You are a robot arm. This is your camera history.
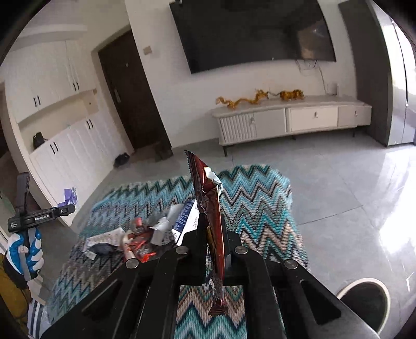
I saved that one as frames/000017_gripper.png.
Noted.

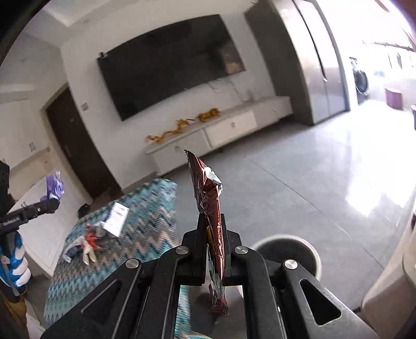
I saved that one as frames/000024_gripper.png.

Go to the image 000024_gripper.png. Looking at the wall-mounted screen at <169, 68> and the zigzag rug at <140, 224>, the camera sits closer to the zigzag rug.
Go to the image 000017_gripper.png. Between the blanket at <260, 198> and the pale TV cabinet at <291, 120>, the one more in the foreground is the blanket.
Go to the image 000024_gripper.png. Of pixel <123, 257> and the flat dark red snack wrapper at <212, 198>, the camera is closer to the flat dark red snack wrapper at <212, 198>.
